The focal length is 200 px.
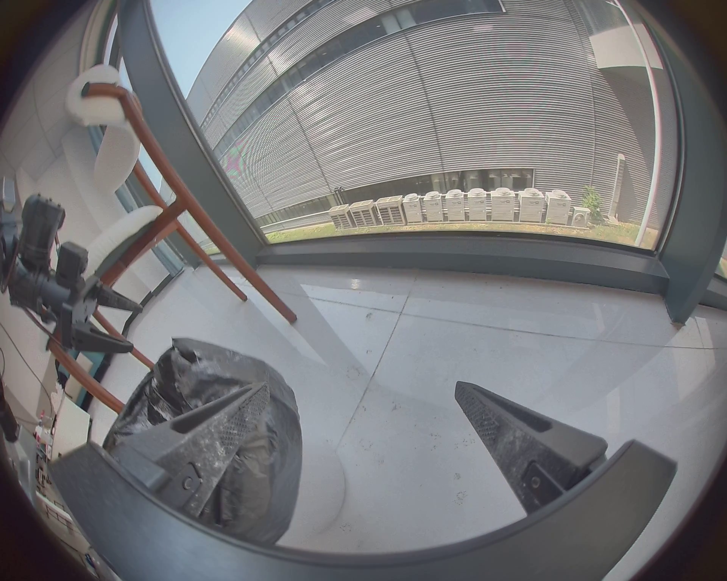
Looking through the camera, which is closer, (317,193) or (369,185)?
(369,185)

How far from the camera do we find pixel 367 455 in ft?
0.795

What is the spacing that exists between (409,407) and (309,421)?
0.181 metres

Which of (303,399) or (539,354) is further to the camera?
(303,399)

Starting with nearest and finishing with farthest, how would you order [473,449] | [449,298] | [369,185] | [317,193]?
[473,449] → [449,298] → [369,185] → [317,193]

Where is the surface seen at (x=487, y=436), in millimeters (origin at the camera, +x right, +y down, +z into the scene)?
(51, 59, 61)

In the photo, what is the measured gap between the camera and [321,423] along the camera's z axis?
11.83 inches

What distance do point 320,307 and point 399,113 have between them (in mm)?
500

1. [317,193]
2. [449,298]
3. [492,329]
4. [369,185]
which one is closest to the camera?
[492,329]

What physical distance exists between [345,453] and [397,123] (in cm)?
63.1

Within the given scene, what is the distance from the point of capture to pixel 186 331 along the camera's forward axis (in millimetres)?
749

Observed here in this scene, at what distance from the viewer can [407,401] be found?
0.283m

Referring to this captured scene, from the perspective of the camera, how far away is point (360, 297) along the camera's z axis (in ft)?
1.615

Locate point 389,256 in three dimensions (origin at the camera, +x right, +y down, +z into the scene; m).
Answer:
(0.069, -0.091, 0.504)

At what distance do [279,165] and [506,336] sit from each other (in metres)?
0.773

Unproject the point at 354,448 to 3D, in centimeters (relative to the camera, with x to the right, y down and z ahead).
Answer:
(-1.2, 24.4, 25.5)

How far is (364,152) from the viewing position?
424 mm

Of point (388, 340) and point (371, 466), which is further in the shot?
point (388, 340)

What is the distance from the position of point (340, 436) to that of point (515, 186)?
584 millimetres

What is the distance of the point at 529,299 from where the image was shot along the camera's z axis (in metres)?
0.318

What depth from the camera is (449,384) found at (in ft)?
0.915

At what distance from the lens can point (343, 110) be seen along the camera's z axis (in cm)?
35.9

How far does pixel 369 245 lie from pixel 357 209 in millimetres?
118
